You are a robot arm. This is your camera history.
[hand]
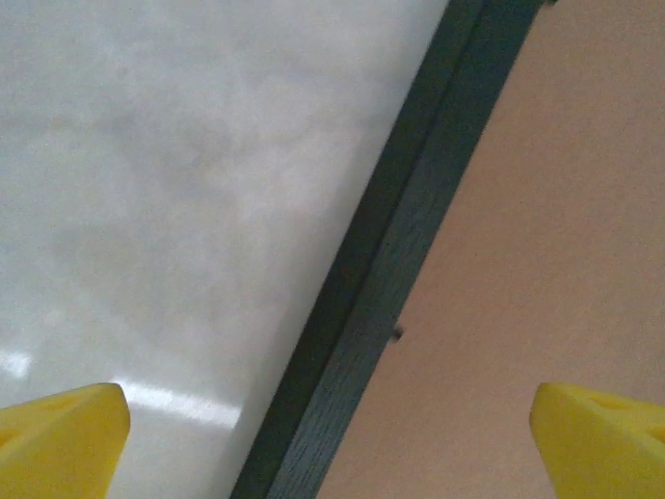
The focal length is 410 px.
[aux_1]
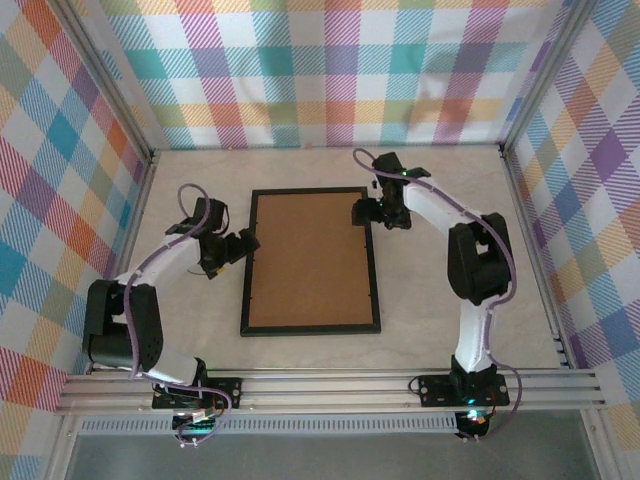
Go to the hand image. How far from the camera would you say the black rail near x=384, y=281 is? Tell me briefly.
13.3 centimetres, roughly.
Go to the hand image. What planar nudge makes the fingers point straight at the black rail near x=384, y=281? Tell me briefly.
1.8 centimetres right and 0.5 centimetres up.
